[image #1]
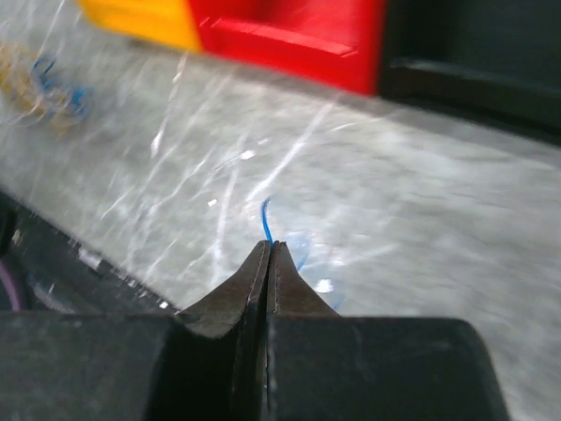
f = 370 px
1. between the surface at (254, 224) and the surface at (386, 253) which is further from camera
surface at (254, 224)
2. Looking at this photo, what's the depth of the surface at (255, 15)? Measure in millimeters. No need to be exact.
253
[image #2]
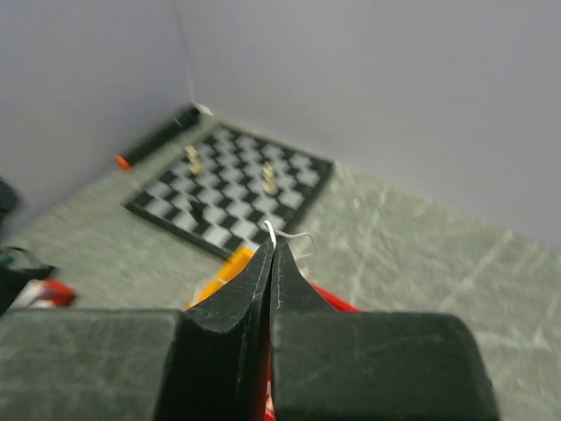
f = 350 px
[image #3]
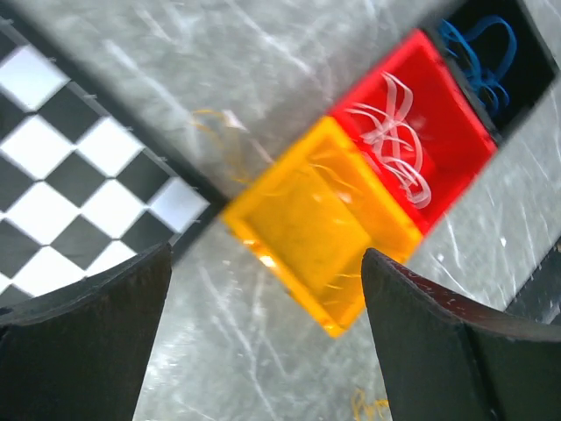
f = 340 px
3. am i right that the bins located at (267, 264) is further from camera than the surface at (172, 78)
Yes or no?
No
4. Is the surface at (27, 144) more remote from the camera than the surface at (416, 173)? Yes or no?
No
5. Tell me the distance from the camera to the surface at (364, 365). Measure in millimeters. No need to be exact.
392
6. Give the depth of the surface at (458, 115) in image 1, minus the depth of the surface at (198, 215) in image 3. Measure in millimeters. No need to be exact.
-119
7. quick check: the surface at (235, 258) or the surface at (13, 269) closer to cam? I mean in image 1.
surface at (235, 258)
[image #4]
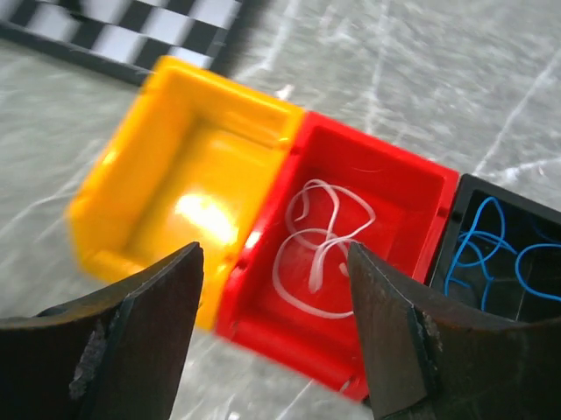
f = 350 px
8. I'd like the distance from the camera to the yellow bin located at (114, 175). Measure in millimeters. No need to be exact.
252
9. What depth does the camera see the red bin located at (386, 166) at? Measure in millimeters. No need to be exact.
263
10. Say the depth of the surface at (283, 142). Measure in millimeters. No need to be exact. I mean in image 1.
254
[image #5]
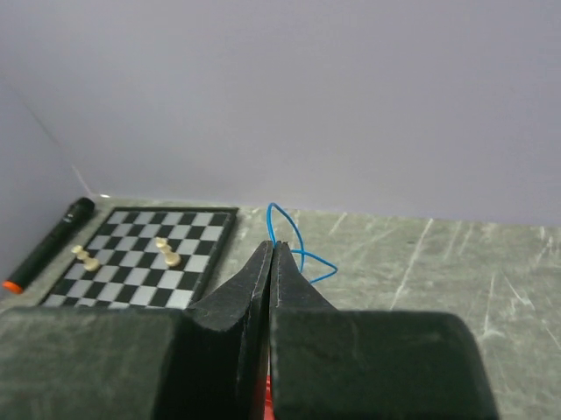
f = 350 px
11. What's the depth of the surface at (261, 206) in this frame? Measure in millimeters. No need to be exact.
712
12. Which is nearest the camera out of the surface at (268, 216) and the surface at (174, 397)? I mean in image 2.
surface at (174, 397)
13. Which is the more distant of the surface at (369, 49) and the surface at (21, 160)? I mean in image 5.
surface at (21, 160)
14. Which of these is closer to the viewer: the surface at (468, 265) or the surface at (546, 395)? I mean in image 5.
surface at (546, 395)
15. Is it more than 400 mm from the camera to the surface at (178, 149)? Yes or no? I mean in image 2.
Yes
